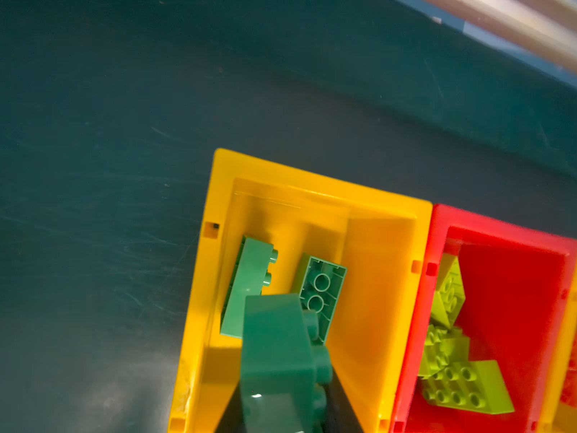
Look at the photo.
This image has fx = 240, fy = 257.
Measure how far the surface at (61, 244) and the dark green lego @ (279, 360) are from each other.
183 mm
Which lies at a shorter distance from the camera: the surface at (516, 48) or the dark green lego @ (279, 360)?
the dark green lego @ (279, 360)
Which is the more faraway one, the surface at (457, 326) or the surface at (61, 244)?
the surface at (457, 326)
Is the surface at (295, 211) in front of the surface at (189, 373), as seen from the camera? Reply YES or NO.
NO
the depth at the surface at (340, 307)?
192 mm
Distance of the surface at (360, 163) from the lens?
212 mm
